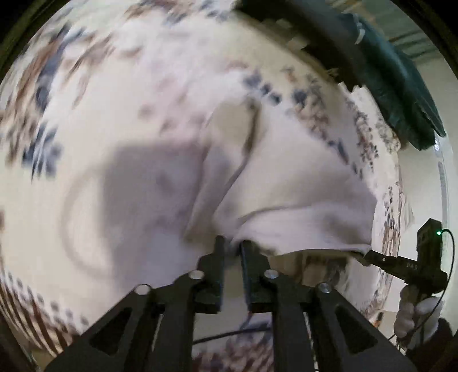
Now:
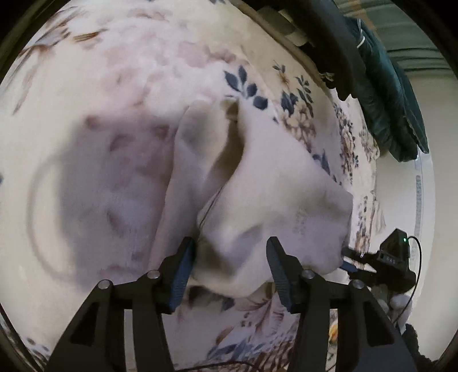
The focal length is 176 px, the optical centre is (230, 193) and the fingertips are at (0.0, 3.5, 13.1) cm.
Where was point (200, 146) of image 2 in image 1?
[226, 137]
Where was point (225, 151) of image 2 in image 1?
[247, 140]
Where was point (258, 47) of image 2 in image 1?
[268, 53]
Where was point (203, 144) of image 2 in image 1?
[228, 135]
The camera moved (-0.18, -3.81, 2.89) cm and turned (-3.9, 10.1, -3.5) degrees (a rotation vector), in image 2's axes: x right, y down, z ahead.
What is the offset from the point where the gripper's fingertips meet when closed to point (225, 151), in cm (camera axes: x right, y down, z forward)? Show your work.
Match in image 1: (247, 140)
Lens distortion: too large to triangulate
Depth ≈ 14.2 cm
Right of the camera = (x - centre x) * depth / focal length = (225 - 230) * 14.2 / 176 = -0.4 cm
Down from the camera = (y - centre y) * depth / focal length = (151 - 193) * 14.2 / 176 = -3.4 cm
From the fingertips = (right, down, depth) - fingertips = (-0.4, -3.4, 14.2) - (0.0, 3.5, 13.1) = (-0.4, -6.9, 1.1) cm
Is that point where the fingertips would close? no
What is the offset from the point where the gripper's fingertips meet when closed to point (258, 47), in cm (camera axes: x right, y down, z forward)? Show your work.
Match in image 1: (268, 53)
Lens distortion: too large to triangulate
Depth ≈ 18.6 cm
Right of the camera ≈ 4.0 cm
Down from the camera ≈ -20.9 cm
From the fingertips = (right, down, depth) - fingertips = (4.0, -20.9, 18.6) - (0.0, 3.5, 13.1) = (4.0, -24.4, 5.5) cm
Is that point where the fingertips would close? no
